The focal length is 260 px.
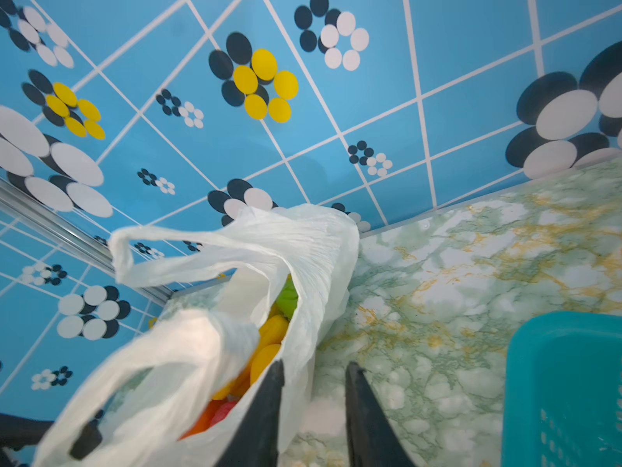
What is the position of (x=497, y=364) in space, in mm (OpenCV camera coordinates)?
(174, 115, 245)

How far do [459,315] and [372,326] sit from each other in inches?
4.05

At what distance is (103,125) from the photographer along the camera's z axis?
0.431m

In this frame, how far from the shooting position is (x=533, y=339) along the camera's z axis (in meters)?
0.159

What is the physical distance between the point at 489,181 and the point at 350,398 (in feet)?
1.309

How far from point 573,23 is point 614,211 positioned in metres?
0.180

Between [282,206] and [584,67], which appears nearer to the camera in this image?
[584,67]

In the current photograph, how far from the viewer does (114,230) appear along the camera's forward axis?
0.637 metres

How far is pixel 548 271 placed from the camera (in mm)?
264

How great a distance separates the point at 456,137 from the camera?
0.340 metres

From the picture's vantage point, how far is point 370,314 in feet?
1.154

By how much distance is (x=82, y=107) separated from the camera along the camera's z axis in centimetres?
41.4

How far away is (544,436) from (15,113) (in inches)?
29.83

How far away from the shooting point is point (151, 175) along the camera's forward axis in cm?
49.2

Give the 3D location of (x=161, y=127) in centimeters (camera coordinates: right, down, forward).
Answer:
(-23.9, -16.0, 41.5)

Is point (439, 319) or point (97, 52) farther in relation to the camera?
point (97, 52)

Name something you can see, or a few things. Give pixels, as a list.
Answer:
- fruit [270, 339]
- plastic bag [307, 242]

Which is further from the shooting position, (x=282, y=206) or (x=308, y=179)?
(x=282, y=206)
